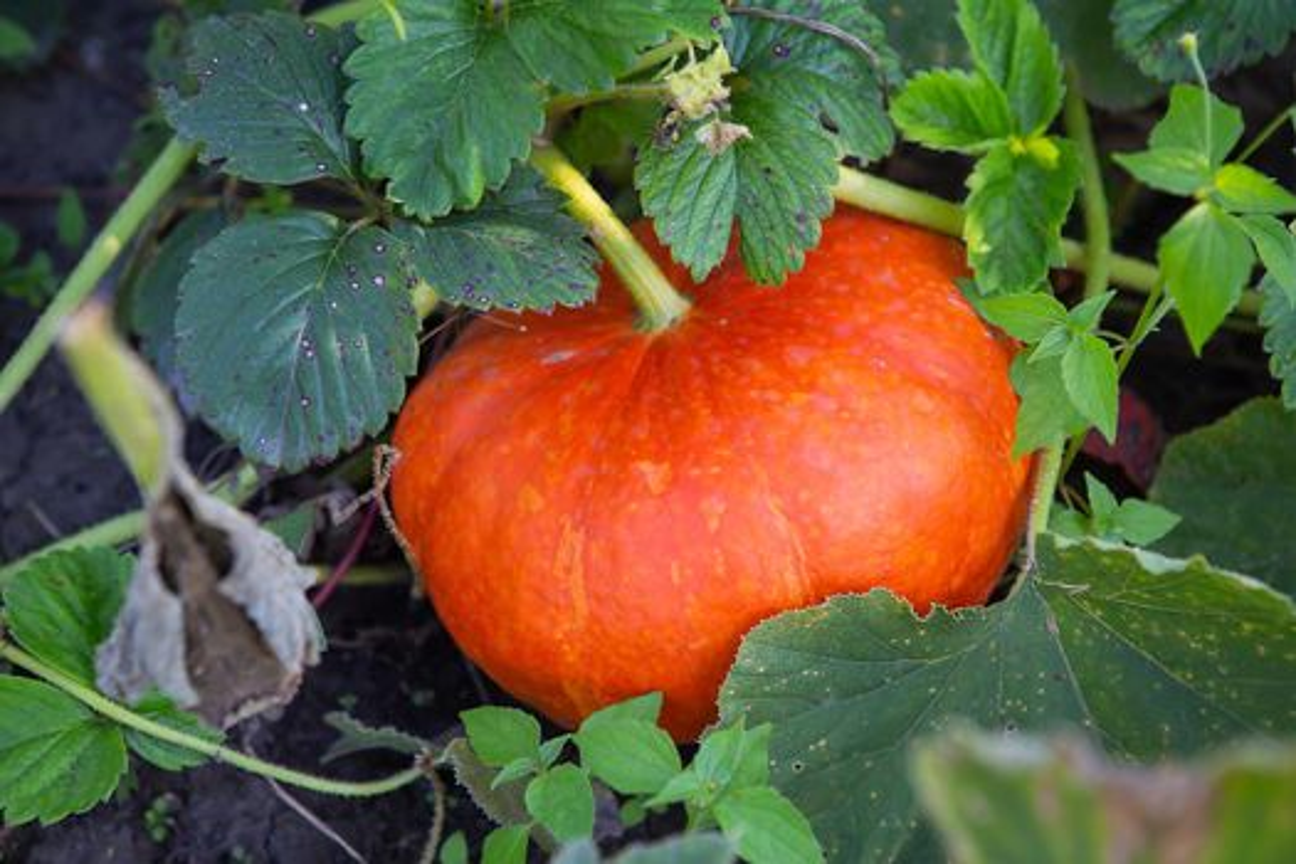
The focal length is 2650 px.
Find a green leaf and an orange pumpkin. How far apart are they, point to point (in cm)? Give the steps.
Green leaf: pixel (297, 334), depth ≈ 83.6 cm
Orange pumpkin: pixel (709, 467), depth ≈ 83.5 cm
Difference in the image plane ≈ 13.7 cm
Depth difference = 83.6 − 83.5 = 0.1 cm
Distance = √(difference in the image plane² + depth difference²) = √(13.7² + 0.1²) = 13.7 cm
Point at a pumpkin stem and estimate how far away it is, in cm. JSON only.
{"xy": [615, 243], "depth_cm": 87.5}
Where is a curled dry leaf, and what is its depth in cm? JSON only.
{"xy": [203, 588], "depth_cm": 68.6}
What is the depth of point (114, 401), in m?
0.586
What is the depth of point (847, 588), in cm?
84.1
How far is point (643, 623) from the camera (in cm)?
84.1
